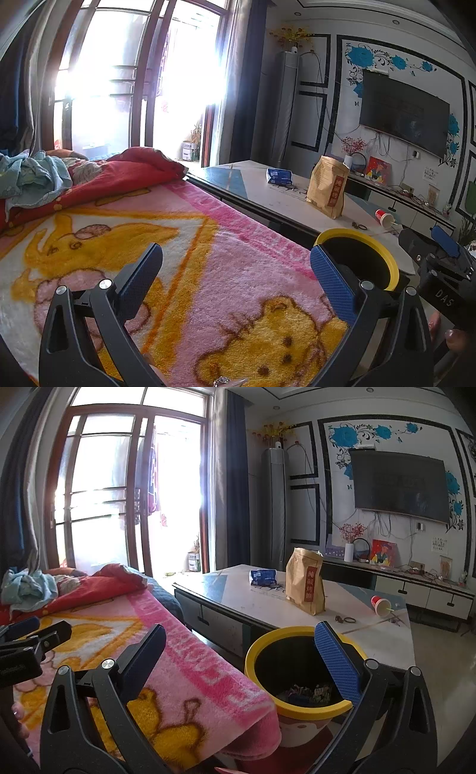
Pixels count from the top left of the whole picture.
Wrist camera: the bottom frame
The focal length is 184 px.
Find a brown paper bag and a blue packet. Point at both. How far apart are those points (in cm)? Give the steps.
Brown paper bag: at (306, 581), depth ≈ 68.7 cm
Blue packet: at (264, 576), depth ≈ 108.3 cm
Difference in the image plane ≈ 11.9 cm
Depth difference = 108.3 - 68.7 = 39.6 cm
Distance = √(difference in the image plane² + depth difference²) = √(11.9² + 39.6²) = 41.3 cm
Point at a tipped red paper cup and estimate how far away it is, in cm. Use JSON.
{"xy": [381, 605], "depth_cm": 60.7}
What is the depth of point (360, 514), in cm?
169.6
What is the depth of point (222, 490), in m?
1.786
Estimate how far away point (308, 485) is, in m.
2.090
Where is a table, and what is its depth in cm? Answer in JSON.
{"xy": [381, 643], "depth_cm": 44.8}
